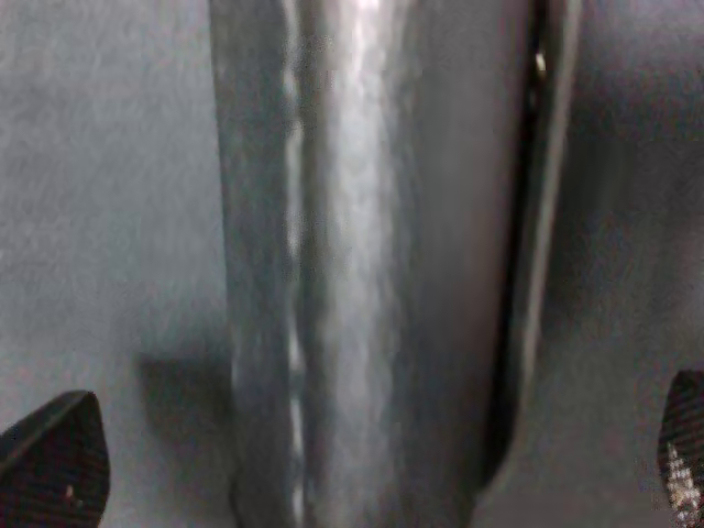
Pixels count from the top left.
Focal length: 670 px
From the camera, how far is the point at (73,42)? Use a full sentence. The point at (73,42) lies at roughly 4.5 inches from the camera.
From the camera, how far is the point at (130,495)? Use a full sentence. The point at (130,495) lies at roughly 5.9 inches from the camera.
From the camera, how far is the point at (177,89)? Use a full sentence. The point at (177,89) lies at roughly 4.7 inches from the camera.
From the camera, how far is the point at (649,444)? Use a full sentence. The point at (649,444) lies at roughly 6.1 inches from the camera.
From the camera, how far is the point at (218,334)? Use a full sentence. The point at (218,334) lies at roughly 5.4 inches from the camera.
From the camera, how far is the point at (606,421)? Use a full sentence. The point at (606,421) lies at roughly 6.0 inches from the camera.
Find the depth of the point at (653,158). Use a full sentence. From the viewpoint of this photo, the point at (653,158) is 5.1 inches away.
